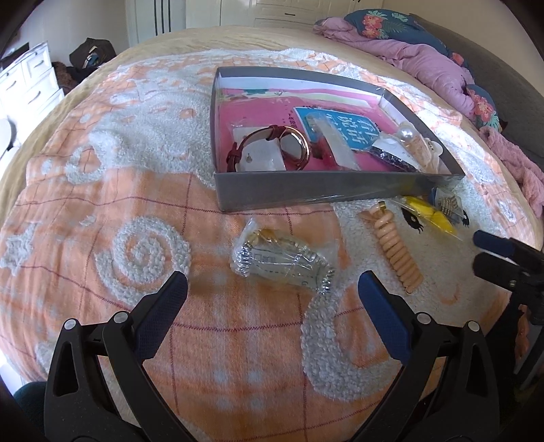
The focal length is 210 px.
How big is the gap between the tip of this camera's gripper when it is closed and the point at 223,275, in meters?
0.030

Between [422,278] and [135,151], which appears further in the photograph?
[135,151]

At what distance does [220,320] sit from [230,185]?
0.270 feet

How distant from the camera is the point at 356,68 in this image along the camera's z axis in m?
0.387

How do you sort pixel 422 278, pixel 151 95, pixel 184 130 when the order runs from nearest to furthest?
pixel 422 278, pixel 184 130, pixel 151 95

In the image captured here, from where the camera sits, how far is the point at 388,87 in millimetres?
360

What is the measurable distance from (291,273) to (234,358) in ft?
0.197

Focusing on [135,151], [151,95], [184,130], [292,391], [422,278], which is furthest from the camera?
[151,95]

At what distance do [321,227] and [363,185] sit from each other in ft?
0.164

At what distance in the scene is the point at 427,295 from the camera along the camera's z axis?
127 millimetres

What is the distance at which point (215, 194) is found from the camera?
160 mm

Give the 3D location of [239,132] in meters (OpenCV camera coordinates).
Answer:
(-0.031, -0.080, 0.186)

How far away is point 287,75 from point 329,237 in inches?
10.26

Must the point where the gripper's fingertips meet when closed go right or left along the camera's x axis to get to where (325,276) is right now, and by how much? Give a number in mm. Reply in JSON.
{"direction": "right", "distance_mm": 33}

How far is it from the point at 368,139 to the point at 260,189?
180 millimetres

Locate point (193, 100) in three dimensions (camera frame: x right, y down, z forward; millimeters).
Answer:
(-107, -159, 239)

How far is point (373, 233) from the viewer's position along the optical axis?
15.5 cm

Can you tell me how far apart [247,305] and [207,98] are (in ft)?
0.866

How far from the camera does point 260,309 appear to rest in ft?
0.371

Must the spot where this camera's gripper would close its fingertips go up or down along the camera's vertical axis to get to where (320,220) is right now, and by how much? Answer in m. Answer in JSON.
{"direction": "up", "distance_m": 0.032}

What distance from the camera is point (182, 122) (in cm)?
21.1

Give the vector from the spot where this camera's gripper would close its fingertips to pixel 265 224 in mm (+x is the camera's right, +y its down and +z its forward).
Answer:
(-5, -30, 18)

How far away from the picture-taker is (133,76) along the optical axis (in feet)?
0.977

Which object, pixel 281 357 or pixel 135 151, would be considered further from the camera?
pixel 135 151

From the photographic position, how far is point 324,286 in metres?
0.123

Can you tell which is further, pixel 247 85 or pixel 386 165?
pixel 247 85

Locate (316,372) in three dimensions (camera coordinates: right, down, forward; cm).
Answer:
(2.6, 9.1, 9.6)
